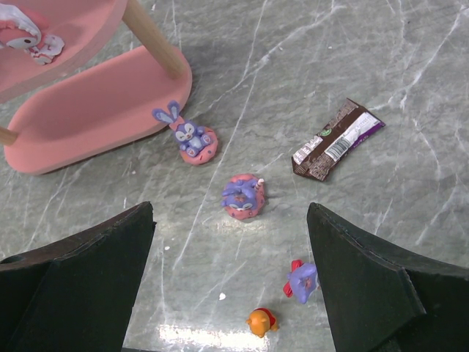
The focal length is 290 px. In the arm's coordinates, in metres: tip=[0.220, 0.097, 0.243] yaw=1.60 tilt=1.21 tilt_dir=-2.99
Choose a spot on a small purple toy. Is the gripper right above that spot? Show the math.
Small purple toy: pixel (302, 284)
Where the gripper would land: (295, 245)
Offset right in the image ≈ 0.014 m
Offset up in the image ≈ -0.043 m
Image right, in the arm's axes = (cos(yaw), sin(yaw)) = (cos(1.60), sin(1.60)) = (-0.029, 1.000)
Image up, in the arm's axes = (-sin(yaw), cos(yaw)) = (-1.000, -0.029)
Move = offset right * image right + offset up * image up = 0.014 * (-0.029, 1.000) + (-0.043) * (-1.000, -0.029) = (0.043, 0.015) m
Target = tip + move = (0.220, 0.097) + (0.043, 0.015) = (0.263, 0.112) m
Length of the move = sqrt(0.043^2 + 0.015^2) = 0.046 m
Lined up (within 0.02 m)? 0.046 >= 0.02, so no
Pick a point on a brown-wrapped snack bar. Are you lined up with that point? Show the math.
Brown-wrapped snack bar: pixel (354, 124)
Where the gripper would land: (295, 245)
Offset right in the image ≈ 0.085 m
Offset up in the image ≈ 0.150 m
Image right, in the arm's axes = (cos(yaw), sin(yaw)) = (cos(1.60), sin(1.60)) = (-0.029, 1.000)
Image up, in the arm's axes = (-sin(yaw), cos(yaw)) = (-1.000, -0.029)
Move = offset right * image right + offset up * image up = 0.085 * (-0.029, 1.000) + 0.150 * (-1.000, -0.029) = (-0.152, 0.081) m
Target = tip + move = (0.220, 0.097) + (-0.152, 0.081) = (0.068, 0.178) m
Length of the move = sqrt((-0.152)^2 + 0.081^2) = 0.172 m
Lined up (within 0.02 m)? 0.172 >= 0.02, so no
